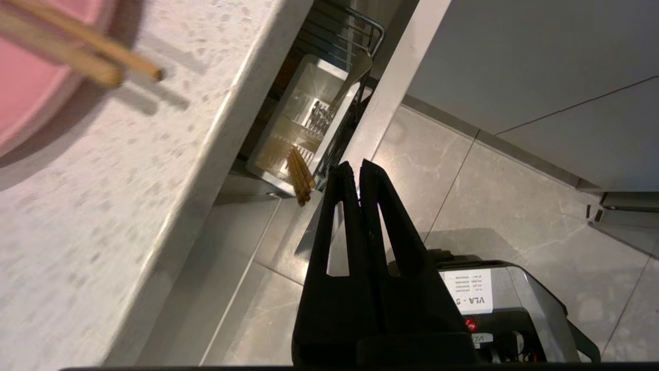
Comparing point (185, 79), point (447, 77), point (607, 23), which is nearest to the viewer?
point (185, 79)

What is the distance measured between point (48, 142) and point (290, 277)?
2.874ft

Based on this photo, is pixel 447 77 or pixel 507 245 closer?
pixel 447 77

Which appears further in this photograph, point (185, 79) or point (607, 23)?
point (607, 23)

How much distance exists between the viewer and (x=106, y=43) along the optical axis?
5.54 inches

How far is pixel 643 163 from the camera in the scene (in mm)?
669

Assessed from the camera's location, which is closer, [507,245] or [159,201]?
[159,201]

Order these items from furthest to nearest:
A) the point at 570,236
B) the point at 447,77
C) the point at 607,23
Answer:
the point at 570,236 > the point at 447,77 > the point at 607,23

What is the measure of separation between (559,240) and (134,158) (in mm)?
1149

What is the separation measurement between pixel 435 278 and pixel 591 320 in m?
1.265

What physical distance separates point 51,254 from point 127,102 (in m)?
0.082

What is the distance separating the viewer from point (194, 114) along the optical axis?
15.8cm

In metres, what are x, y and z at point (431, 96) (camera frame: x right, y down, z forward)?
(0.240, -0.212, 0.763)

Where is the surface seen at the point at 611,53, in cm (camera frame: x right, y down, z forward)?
(36.6, -17.3, 42.4)

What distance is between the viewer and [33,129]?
154 millimetres

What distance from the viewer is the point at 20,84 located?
14.8cm

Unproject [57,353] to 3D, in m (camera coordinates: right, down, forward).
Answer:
(-0.135, 0.083, 0.168)

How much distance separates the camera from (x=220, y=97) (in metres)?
0.157

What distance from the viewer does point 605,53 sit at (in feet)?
1.406

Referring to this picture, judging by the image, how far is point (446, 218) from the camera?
3.269 ft

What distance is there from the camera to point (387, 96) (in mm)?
220

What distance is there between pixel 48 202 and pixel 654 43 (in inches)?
23.08

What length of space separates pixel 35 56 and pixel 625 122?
76.3cm
